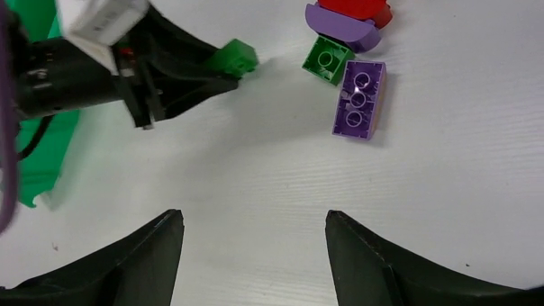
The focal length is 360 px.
Moving forward 0.097 m along where it's aimed, does the hand stay short of the purple lego at (365,78)? Yes.
lateral offset of the purple lego at (365,78) from the gripper fingers? About 0.093 m to the right, I think.
